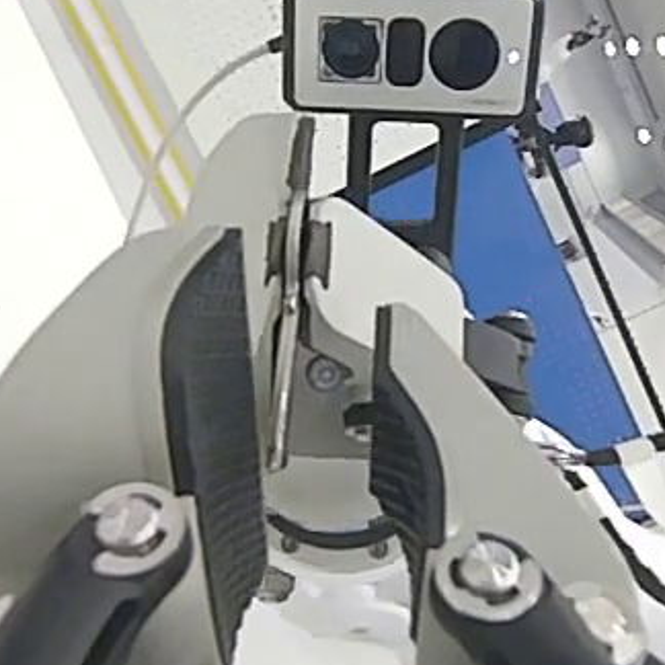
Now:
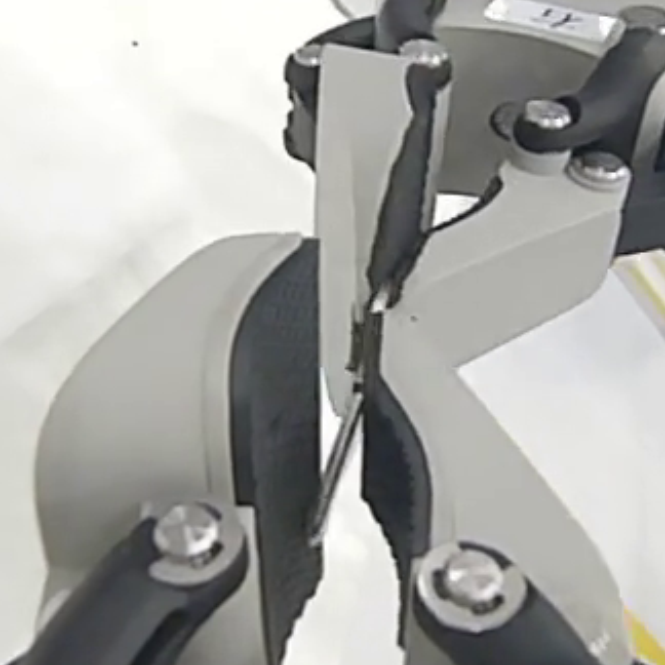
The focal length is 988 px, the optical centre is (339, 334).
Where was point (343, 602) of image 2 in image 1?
out of view
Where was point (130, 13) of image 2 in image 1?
out of view
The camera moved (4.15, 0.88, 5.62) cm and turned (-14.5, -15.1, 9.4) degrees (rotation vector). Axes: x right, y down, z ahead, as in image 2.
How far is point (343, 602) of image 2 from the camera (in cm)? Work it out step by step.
In image 1: out of view, so can't triangulate
Estimated depth ~ 37.2 cm
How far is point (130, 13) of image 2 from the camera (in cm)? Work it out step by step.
In image 1: out of view, so can't triangulate
Estimated depth ~ 43.3 cm
